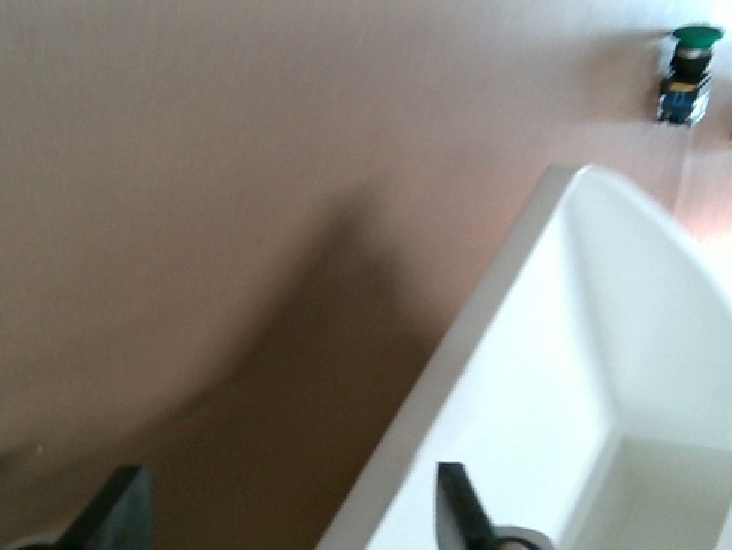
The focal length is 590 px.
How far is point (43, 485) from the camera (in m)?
0.169
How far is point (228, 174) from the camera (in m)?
0.189
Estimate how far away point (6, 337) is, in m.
0.152
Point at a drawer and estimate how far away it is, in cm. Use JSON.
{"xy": [568, 348], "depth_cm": 26.5}
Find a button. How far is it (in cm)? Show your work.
Pixel: (688, 73)
Endpoints: (678, 124), (699, 25)
Size in the image = sqrt((699 - 678)**2 + (124 - 25)**2) = 101 px
Physical size ~ 7.5 cm
Depth = focal length * physical size / size in the image = 590 * 7.5 / 101 = 43.8 cm
